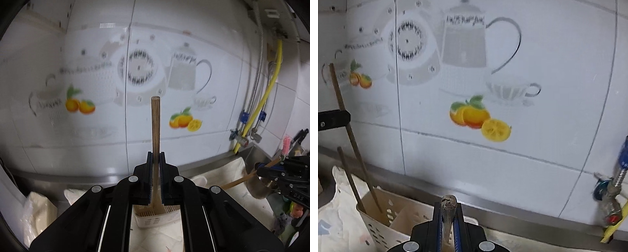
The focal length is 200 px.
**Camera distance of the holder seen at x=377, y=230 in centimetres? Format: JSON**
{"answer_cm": 26.5}

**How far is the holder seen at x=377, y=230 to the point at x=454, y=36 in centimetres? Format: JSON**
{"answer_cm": 32.8}

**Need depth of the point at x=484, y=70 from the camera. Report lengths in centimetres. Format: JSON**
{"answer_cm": 28.0}

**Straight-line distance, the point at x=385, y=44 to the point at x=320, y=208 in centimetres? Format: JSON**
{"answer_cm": 42.6}

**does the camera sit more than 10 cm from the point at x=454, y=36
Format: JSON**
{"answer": true}

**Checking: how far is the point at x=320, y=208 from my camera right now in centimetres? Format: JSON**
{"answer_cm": 36.2}

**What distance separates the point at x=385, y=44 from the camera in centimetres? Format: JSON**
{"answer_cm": 30.3}

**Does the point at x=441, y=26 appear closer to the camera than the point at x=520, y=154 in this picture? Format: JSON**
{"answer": true}

